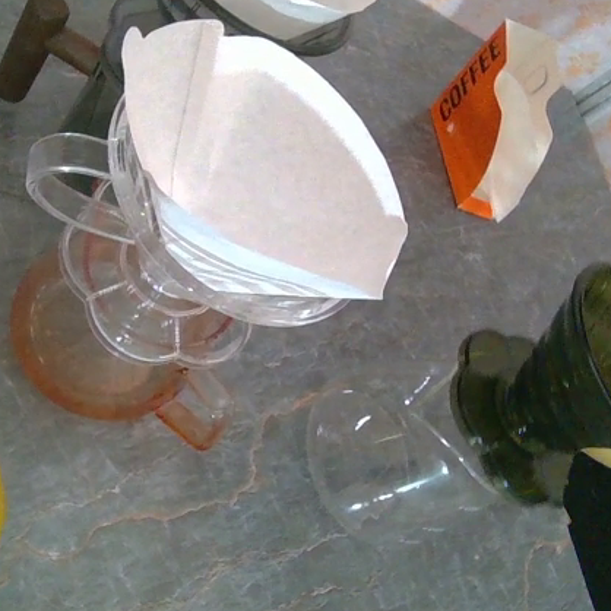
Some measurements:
Give the along-axis distance from the fingertip plane to the white paper filter located at (253,165). In m, please. Leave out the unit.

0.114

hand lined up w/ the white paper filter located at (253,165) to within 0.009 m? Answer yes or no.

no

